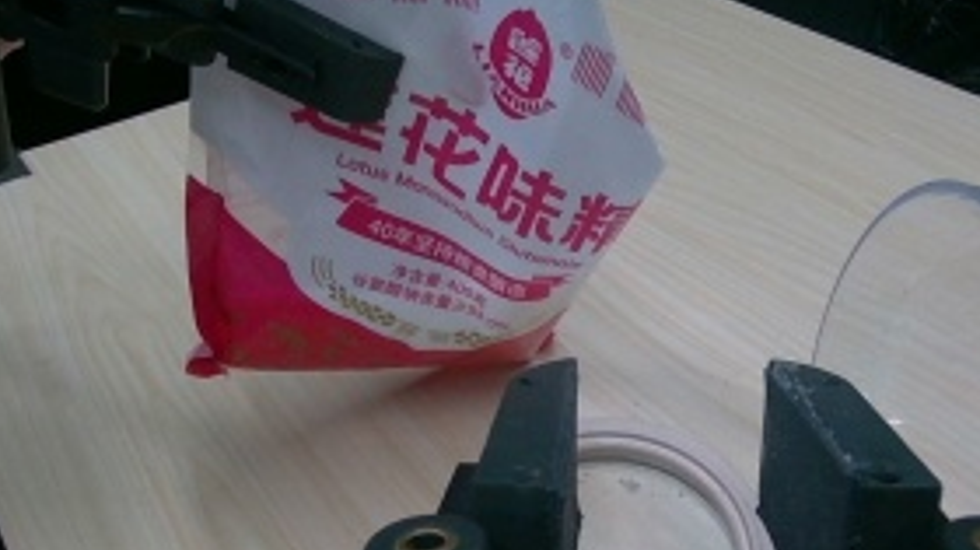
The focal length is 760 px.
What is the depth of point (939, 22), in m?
1.80
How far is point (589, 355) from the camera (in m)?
0.35
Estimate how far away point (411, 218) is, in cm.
23.4
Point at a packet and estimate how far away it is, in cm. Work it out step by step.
Pixel: (400, 239)
Edges: (194, 164), (659, 164)
Size in the image = 659 - 194 = 465 px
Real size ≈ 13.9 cm
Distance from the camera = focal length * real size / size in the image = 760 * 13.9 / 465 = 22.7 cm
